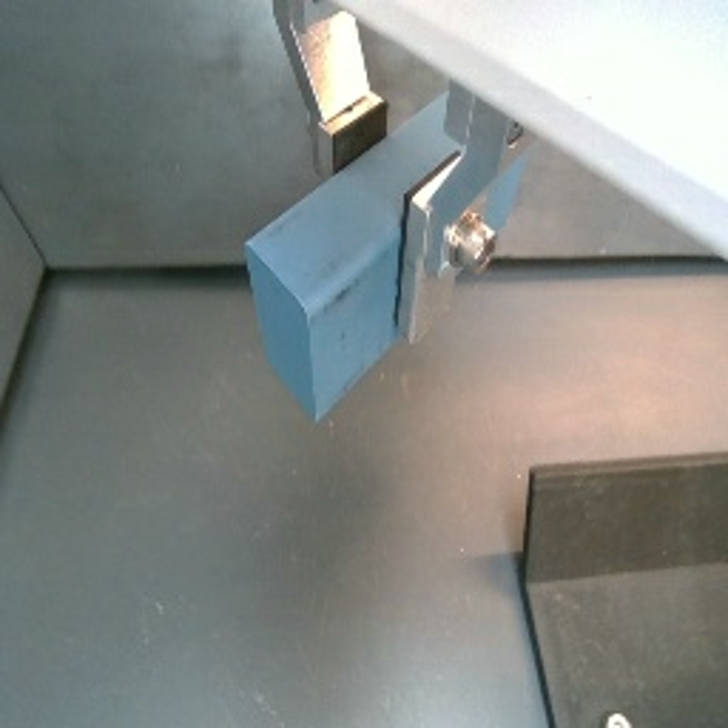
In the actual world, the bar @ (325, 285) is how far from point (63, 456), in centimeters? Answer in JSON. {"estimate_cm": 17.4}
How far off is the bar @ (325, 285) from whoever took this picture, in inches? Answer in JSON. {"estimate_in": 4.6}
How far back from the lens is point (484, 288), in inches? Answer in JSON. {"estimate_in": 11.1}
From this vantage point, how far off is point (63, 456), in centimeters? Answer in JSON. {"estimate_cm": 21.6}
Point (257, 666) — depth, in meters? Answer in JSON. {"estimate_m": 0.183}
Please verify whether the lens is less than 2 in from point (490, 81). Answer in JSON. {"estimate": false}
